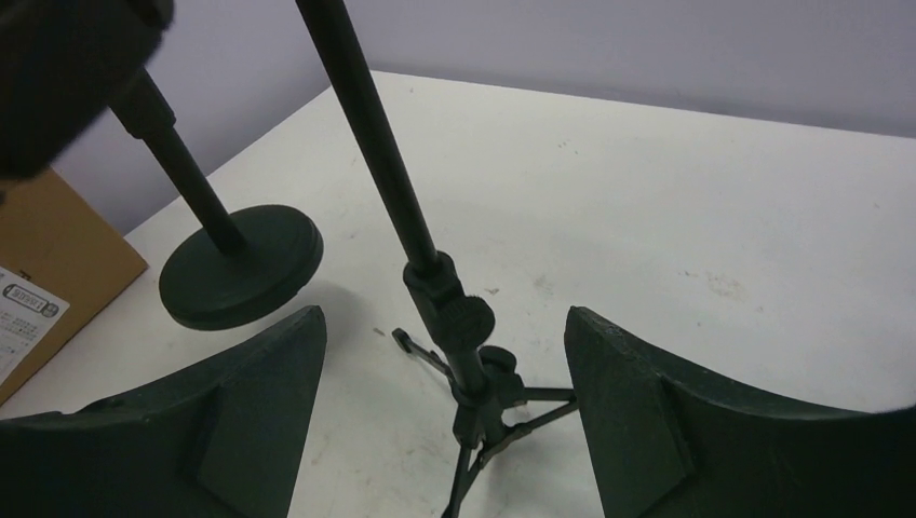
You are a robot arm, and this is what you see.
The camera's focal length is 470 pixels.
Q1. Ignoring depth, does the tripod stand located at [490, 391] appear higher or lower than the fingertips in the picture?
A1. lower

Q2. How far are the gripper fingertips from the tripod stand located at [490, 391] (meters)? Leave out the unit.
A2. 0.089

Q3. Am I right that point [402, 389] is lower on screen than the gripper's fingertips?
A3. yes

